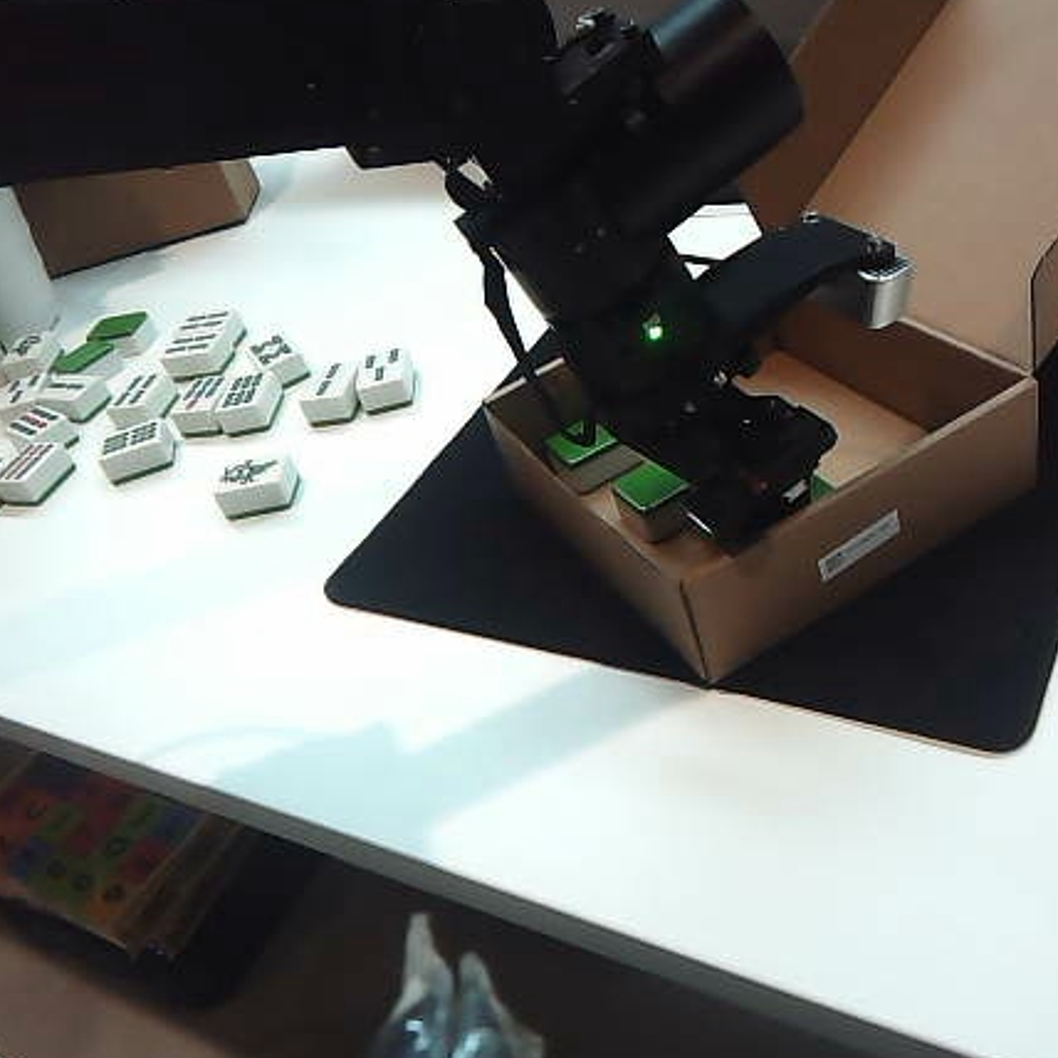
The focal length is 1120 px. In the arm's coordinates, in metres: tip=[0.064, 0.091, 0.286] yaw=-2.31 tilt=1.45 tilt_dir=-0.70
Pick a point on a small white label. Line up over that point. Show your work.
Small white label: at (883, 527)
Spot straight below the gripper: below the picture
Gap right in the picture: about 0.084 m
Gap up in the picture: about 0.337 m
Picture right, in the arm's axes = (cos(yaw), sin(yaw)) = (cos(-2.31), sin(-2.31)) = (-0.674, -0.739)
Picture up, in the arm's axes = (-sin(yaw), cos(yaw)) = (0.739, -0.674)
Move = gap right * picture right + gap up * picture up = 0.084 * (-0.674, -0.739) + 0.337 * (0.739, -0.674) = (0.192, -0.289) m
New position = tip + move = (0.064, 0.091) + (0.192, -0.289) = (0.256, -0.198) m
Distance to move = sqrt(0.192^2 + (-0.289)^2) = 0.347 m
Lined up to begin with (within 0.02 m)? 0.347 >= 0.02, so no
